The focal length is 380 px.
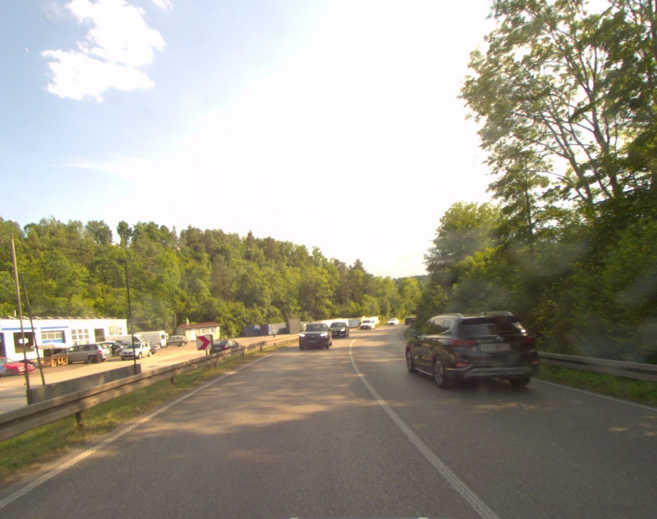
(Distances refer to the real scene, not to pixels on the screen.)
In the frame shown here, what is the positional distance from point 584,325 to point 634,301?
1.18 metres

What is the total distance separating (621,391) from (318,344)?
17.2 meters

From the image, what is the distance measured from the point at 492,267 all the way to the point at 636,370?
21010 mm

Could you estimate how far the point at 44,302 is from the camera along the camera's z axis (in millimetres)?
67997

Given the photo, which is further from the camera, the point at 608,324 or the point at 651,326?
the point at 608,324

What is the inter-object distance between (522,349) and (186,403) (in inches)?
263

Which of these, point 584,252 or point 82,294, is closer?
point 584,252

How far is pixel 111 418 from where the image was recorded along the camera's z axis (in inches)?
242

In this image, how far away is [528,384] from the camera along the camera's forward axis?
6.12 metres

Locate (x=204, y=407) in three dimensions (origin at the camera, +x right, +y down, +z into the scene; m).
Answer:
(-2.62, 3.07, 7.34)

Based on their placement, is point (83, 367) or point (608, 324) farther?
point (83, 367)

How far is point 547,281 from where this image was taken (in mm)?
15875

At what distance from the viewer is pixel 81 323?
40088 millimetres

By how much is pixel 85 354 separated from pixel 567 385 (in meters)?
36.5

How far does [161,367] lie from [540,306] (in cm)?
2121

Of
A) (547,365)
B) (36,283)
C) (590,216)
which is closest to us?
(547,365)

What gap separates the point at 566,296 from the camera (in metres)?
12.6

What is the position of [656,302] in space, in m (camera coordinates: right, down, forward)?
(6.92, 1.01, 8.78)

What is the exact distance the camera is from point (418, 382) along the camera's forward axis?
10260 millimetres

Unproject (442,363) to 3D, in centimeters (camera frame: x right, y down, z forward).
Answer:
(241, 228, 822)

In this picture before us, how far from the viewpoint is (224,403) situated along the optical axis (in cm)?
777

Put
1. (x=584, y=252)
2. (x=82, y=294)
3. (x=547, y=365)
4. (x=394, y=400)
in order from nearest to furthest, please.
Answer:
(x=547, y=365), (x=394, y=400), (x=584, y=252), (x=82, y=294)

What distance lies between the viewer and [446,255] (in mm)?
40322
